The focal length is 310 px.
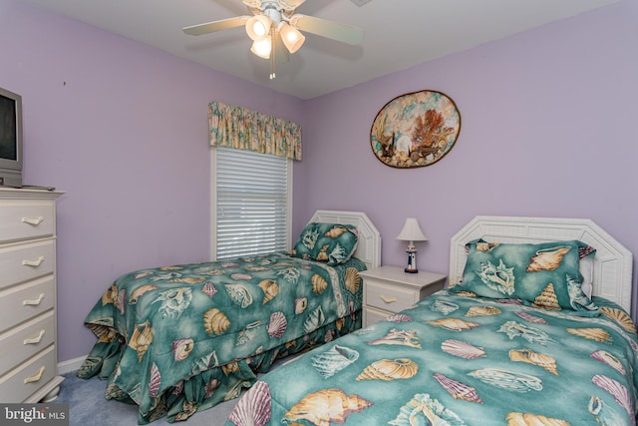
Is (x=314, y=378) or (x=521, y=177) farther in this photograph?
(x=521, y=177)

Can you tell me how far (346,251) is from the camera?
10.0 feet

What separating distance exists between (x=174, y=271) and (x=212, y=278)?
48cm

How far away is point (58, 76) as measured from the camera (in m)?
2.28

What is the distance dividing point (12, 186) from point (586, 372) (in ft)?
9.22

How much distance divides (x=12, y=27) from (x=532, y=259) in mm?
3676

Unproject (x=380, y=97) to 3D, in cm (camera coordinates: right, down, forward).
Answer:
(63, -119, 323)

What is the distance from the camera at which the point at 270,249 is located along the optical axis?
372 cm

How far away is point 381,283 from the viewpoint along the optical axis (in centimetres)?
268

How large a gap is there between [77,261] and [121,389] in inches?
42.0

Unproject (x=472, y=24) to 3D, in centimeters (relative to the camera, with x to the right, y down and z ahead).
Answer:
(112, -138, 229)

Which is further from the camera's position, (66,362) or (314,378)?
(66,362)

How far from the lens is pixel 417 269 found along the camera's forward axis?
2.84 metres

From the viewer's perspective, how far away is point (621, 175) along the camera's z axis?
200 centimetres

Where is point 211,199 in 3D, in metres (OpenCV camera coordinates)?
(-1.07, -0.14, 3.15)

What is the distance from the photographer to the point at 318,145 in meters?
3.86

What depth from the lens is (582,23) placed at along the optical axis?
84.0 inches

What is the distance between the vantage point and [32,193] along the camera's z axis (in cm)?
170

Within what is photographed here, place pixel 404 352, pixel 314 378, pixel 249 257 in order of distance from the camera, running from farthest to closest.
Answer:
pixel 249 257, pixel 404 352, pixel 314 378

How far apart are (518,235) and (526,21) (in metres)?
1.54

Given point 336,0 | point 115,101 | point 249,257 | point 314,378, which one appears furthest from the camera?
point 249,257

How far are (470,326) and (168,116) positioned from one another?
9.32 ft
